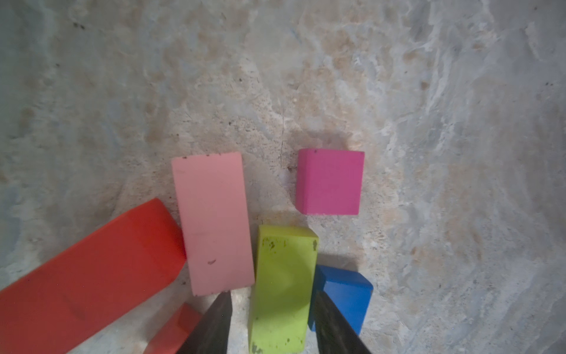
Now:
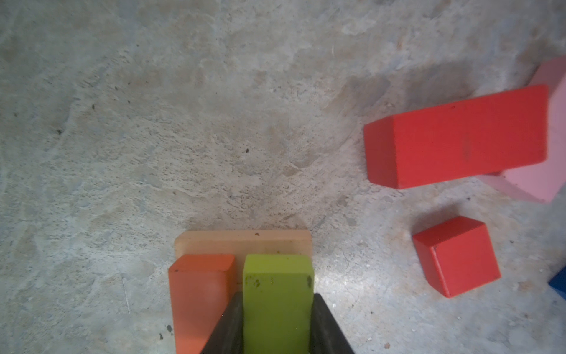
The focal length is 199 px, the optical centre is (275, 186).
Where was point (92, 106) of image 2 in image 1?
out of view
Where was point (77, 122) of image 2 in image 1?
out of view
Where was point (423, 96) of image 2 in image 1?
[66, 222]
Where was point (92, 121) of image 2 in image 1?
out of view
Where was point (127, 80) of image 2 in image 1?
out of view
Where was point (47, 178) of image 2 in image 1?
out of view
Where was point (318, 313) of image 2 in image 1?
on the gripper
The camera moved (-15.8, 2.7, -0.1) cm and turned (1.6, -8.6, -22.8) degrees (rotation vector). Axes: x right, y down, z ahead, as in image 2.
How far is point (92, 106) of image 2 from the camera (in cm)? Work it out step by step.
Match in image 1: out of view, so can't triangulate
Depth ≈ 11.2 cm
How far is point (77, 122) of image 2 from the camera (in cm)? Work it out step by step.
Match in image 1: out of view, so can't triangulate
Depth ≈ 11.3 cm
